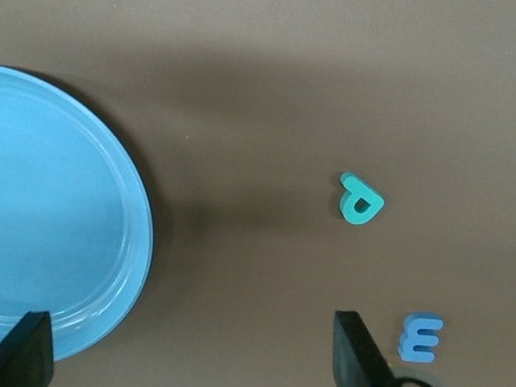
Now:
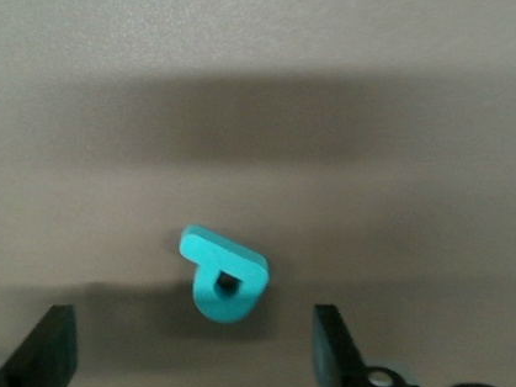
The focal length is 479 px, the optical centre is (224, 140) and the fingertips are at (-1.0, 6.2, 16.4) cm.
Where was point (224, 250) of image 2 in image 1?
[366, 187]
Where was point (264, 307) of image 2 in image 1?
[378, 220]
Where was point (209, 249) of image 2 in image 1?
[358, 186]
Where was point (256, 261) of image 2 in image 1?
[380, 196]
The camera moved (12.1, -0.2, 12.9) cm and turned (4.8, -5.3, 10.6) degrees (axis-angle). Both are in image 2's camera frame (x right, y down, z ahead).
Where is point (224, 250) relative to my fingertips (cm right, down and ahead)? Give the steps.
Same point in image 1: (366, 187)
Lens distortion: small
Corrected for the turn = (366, 187) rotated by (-4.8, 5.3, -10.6) degrees = (428, 198)
Shift in x = 428 - 224 = 204 px
Pixels from centre = 428 - 224 = 204 px
Depth = (focal length × move right - pixels from centre × move ahead) / shift = (479 × 12.1 - 204 × 12.9) / 204 = (5795.9 - 2631.6) / 204 = 3164.3 / 204 = 15.5 cm
Right of the camera = (x - centre x) × depth / focal length = (224 - 224) × 15.5 / 479 = 0.0 cm
Down from the camera = (y - centre y) × depth / focal length = (250 - 140) × 15.5 / 479 = 3.6 cm
From the fingertips = (right, down, depth) - fingertips = (0.0, 3.6, 15.5) - (-1.0, 6.2, 16.4) = (1.0, -2.6, -0.9) cm
If I closed now, would that point be between the fingertips? no
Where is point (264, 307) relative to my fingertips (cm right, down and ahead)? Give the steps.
Same point in image 1: (378, 220)
Lens distortion: small
Corrected for the turn = (378, 220) rotated by (-4.8, 5.3, -10.6) degrees = (448, 230)
Shift in x = 448 - 264 = 184 px
Pixels from centre = 448 - 224 = 224 px
Depth = (focal length × move right - pixels from centre × move ahead) / shift = (479 × 12.1 - 224 × 12.9) / 184 = (5795.9 - 2889.6) / 184 = 2906.3 / 184 = 15.8 cm
Right of the camera = (x - centre x) × depth / focal length = (264 - 224) × 15.8 / 479 = 1.3 cm
Down from the camera = (y - centre y) × depth / focal length = (307 - 140) × 15.8 / 479 = 5.5 cm
From the fingertips = (right, down, depth) - fingertips = (1.3, 5.5, 15.8) - (-1.0, 6.2, 16.4) = (2.3, -0.7, -0.6) cm
If I closed now, would that point be between the fingertips? maybe
